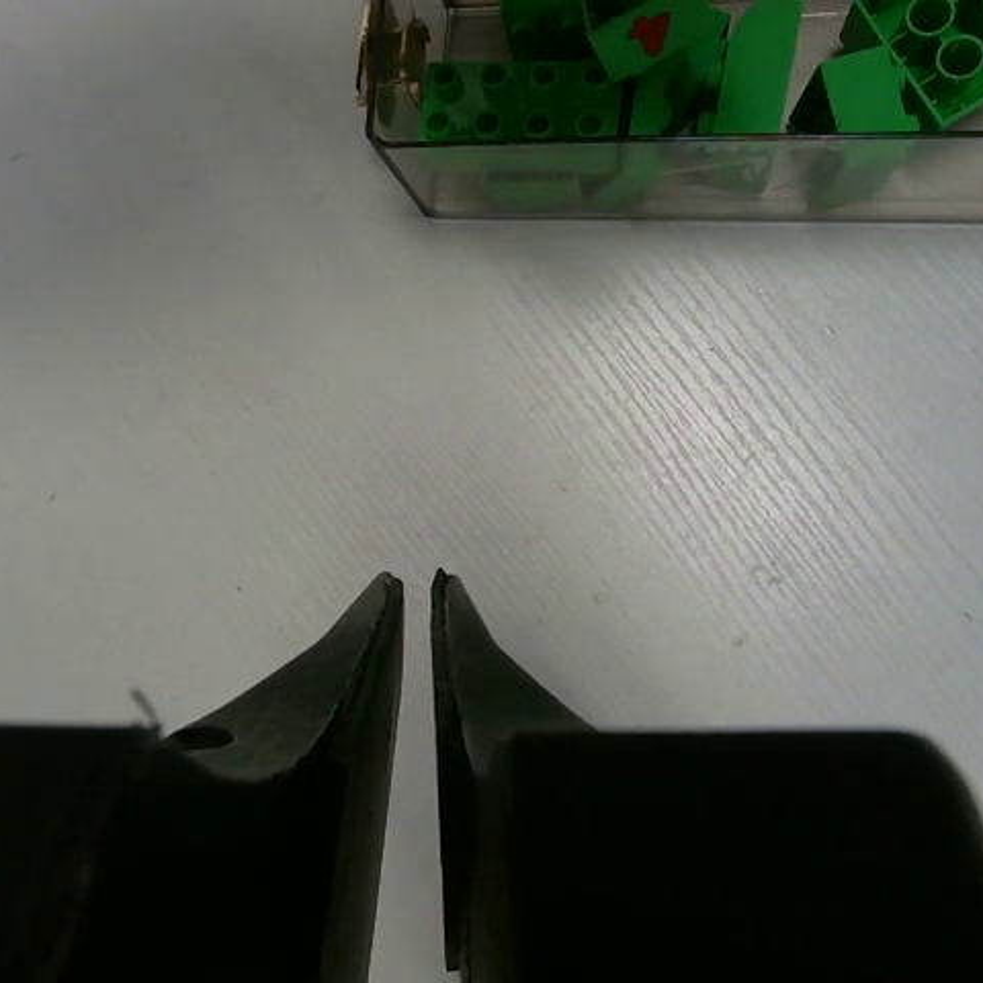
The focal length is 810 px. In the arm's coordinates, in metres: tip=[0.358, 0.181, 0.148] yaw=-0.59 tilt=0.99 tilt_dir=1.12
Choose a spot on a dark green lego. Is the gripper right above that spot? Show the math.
Dark green lego: pixel (963, 50)
Going straight down, the gripper lands at: (512, 584)
Offset right in the image ~ 0.139 m
Offset up in the image ~ 0.158 m
Image right, in the arm's axes = (cos(yaw), sin(yaw)) = (cos(-0.59), sin(-0.59)) = (0.831, -0.556)
Image up, in the arm's axes = (-sin(yaw), cos(yaw)) = (0.556, 0.831)
Move = offset right * image right + offset up * image up = 0.139 * (0.831, -0.556) + 0.158 * (0.556, 0.831) = (0.203, 0.054) m
Target = tip + move = (0.358, 0.181) + (0.203, 0.054) = (0.561, 0.235) m
Length of the move = sqrt(0.203**2 + 0.054**2) = 0.210 m
Lined up (within 0.02 m)? 0.210 >= 0.02, so no
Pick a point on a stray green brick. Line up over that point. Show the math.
Stray green brick: pixel (635, 35)
Going straight down, the gripper lands at: (512, 584)
Offset right in the image ~ 0.044 m
Offset up in the image ~ 0.158 m
Image right, in the arm's axes = (cos(yaw), sin(yaw)) = (cos(-0.59), sin(-0.59)) = (0.831, -0.556)
Image up, in the arm's axes = (-sin(yaw), cos(yaw)) = (0.556, 0.831)
Move = offset right * image right + offset up * image up = 0.044 * (0.831, -0.556) + 0.158 * (0.556, 0.831) = (0.124, 0.107) m
Target = tip + move = (0.358, 0.181) + (0.124, 0.107) = (0.482, 0.288) m
Length of the move = sqrt(0.124**2 + 0.107**2) = 0.164 m
Already lined up (within 0.02 m)? 0.164 >= 0.02, so no
